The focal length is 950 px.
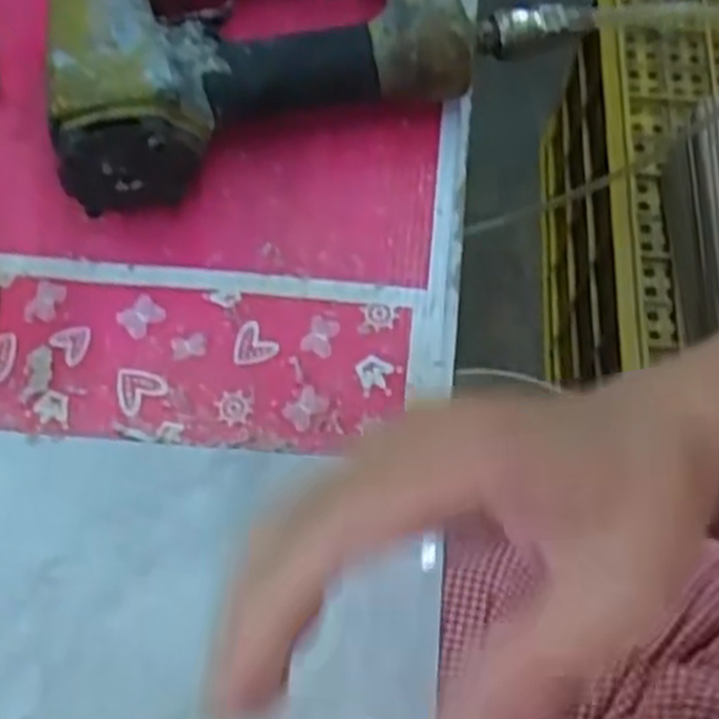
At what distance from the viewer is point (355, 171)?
454mm

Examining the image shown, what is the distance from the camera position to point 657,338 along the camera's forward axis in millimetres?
844

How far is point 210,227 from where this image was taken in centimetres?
43.8

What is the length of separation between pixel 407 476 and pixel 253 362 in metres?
0.187

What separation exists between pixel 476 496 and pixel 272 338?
19.6 cm

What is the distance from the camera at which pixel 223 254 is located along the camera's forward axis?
1.440 feet

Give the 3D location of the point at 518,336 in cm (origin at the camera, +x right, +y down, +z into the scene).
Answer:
(18.7, -2.7, 111.5)

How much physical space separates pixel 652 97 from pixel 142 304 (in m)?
0.724

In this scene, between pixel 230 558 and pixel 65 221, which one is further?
pixel 65 221

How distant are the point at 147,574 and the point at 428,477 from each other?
6.47 inches

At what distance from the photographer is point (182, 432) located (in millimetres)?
407

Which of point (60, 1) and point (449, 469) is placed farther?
point (60, 1)

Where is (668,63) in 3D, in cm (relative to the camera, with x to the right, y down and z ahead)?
(33.2, -31.9, 102.2)

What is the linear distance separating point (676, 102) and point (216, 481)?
79.2cm

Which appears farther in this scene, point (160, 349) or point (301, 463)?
point (160, 349)

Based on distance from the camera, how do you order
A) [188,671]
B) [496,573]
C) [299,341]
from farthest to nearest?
[299,341] > [188,671] > [496,573]

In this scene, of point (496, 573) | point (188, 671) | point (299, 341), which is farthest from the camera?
point (299, 341)

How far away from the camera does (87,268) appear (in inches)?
17.32

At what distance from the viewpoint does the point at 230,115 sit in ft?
1.431

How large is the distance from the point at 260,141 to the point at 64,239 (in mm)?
101

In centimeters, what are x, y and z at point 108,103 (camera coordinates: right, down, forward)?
(-10.4, -10.6, 40.2)

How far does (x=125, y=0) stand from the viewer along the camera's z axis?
43.1 centimetres

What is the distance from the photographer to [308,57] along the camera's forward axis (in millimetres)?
439
